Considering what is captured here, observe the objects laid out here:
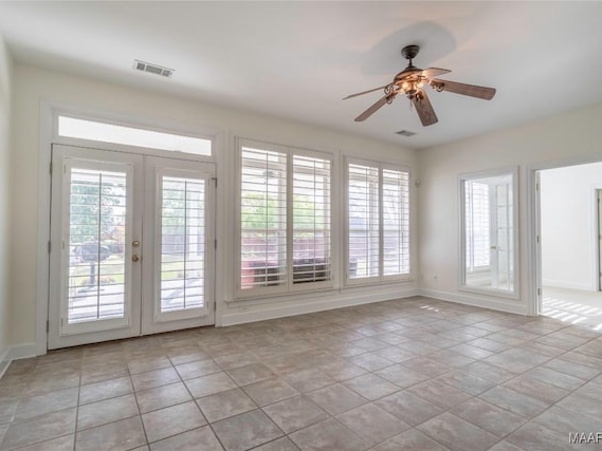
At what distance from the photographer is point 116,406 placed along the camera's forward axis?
2268 mm

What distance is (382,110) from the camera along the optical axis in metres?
4.36

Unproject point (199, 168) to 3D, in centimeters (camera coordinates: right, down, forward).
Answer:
(-129, -72, 408)

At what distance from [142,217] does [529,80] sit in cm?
454

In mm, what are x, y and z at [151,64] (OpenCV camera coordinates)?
(-1482, -1596, 3195)

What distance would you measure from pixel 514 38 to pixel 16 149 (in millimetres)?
4678

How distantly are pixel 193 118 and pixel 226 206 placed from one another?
118 centimetres

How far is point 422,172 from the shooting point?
20.9ft

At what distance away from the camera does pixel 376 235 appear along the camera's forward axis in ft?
18.8

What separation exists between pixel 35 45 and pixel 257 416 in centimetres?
363

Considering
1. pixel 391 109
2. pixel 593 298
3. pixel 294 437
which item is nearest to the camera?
pixel 294 437

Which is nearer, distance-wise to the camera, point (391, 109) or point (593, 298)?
point (391, 109)

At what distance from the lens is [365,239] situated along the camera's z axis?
557cm

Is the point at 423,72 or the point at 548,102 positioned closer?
the point at 423,72

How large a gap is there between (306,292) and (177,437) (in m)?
3.13

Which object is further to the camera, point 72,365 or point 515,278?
point 515,278

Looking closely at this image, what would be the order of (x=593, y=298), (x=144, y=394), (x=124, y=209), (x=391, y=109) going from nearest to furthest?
(x=144, y=394) → (x=124, y=209) → (x=391, y=109) → (x=593, y=298)

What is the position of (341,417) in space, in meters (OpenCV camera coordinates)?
(0.27, 1.27, 2.14)

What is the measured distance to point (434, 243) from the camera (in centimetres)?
613

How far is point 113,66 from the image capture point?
3.21m

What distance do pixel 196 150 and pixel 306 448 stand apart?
3483 millimetres

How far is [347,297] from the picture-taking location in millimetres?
5397

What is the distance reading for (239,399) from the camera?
7.75 ft
